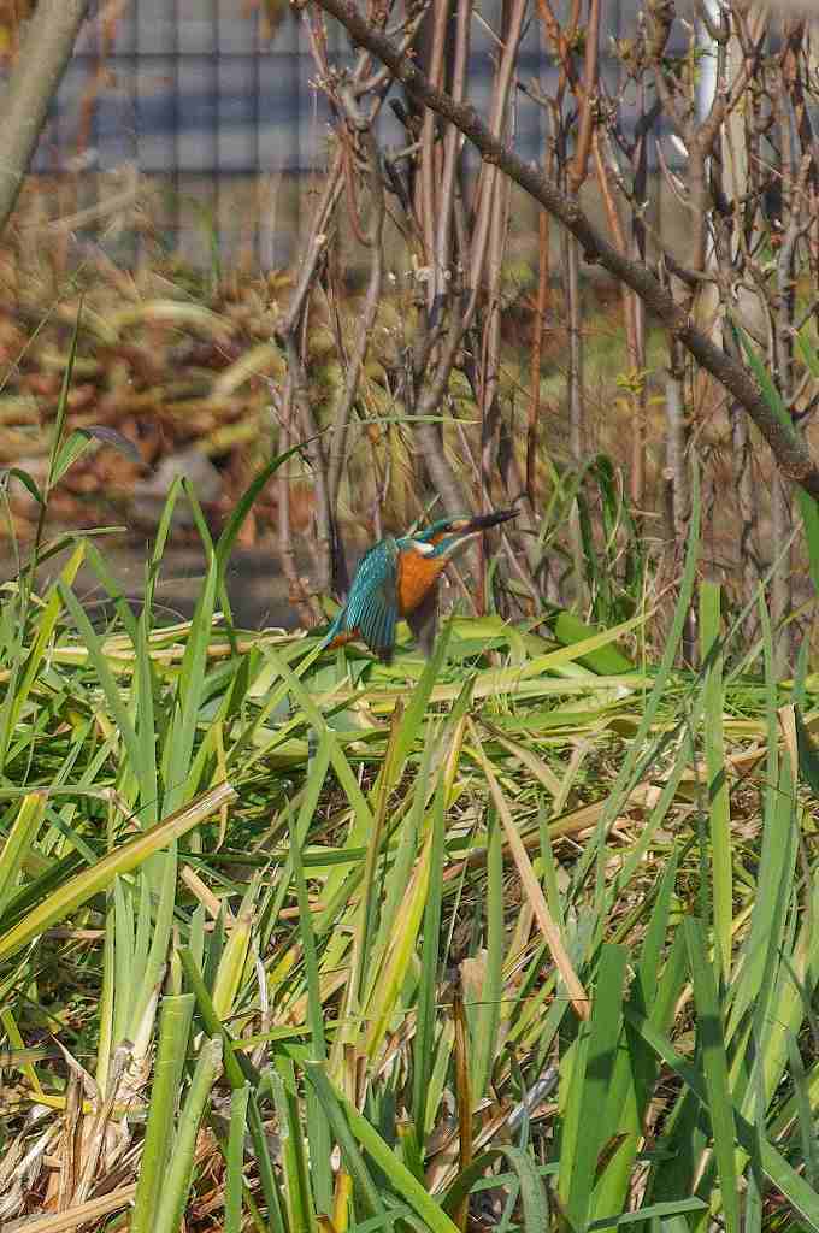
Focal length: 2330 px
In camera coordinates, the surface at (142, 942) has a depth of 116.2 centimeters.
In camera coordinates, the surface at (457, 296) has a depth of 175.8 centimeters.
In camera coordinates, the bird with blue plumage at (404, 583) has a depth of 149.9 centimeters.
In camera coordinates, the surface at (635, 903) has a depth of 129.2 centimeters.
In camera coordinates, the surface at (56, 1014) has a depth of 122.2 centimeters.
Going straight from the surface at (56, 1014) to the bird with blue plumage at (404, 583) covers 40.3 centimeters.
